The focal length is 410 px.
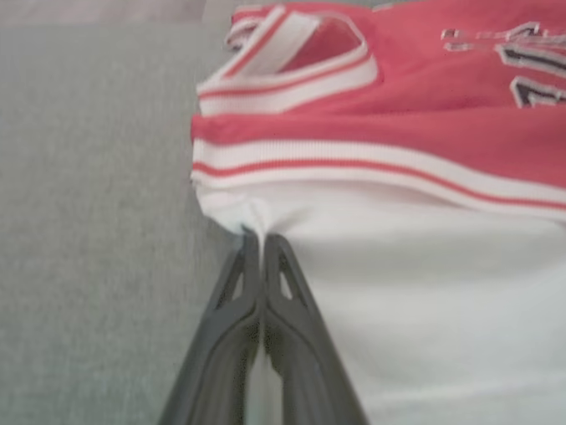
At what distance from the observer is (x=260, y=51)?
18.7 cm

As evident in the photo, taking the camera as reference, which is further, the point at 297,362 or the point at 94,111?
the point at 94,111

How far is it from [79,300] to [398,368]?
101mm

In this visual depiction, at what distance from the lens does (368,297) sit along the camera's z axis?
0.416 feet

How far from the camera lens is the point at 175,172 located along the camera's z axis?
0.175m

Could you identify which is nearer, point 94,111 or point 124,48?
point 94,111

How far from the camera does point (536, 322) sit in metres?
0.124

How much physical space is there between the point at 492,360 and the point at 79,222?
0.148 m

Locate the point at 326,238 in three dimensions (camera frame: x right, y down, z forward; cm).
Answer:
(1.4, 0.8, 12.8)

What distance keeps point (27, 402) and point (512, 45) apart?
0.785 ft

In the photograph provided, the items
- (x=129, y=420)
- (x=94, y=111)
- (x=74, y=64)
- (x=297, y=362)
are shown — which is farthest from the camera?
(x=74, y=64)

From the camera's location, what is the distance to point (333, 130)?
157 millimetres

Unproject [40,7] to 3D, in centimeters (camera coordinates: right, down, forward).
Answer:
(-76.0, -64.4, 123.0)

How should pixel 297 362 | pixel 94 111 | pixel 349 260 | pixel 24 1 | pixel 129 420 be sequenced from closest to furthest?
pixel 297 362, pixel 129 420, pixel 349 260, pixel 94 111, pixel 24 1

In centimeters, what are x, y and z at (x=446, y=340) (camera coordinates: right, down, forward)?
(4.8, 3.7, 12.0)

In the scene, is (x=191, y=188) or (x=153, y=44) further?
(x=153, y=44)

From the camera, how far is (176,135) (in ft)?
0.637

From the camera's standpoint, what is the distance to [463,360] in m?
0.117

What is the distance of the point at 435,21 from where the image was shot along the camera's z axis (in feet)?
0.952

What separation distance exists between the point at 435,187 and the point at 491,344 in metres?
0.055

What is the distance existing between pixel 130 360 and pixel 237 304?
0.057 m

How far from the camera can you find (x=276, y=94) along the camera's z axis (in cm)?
18.2

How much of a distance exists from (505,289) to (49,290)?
0.487 feet
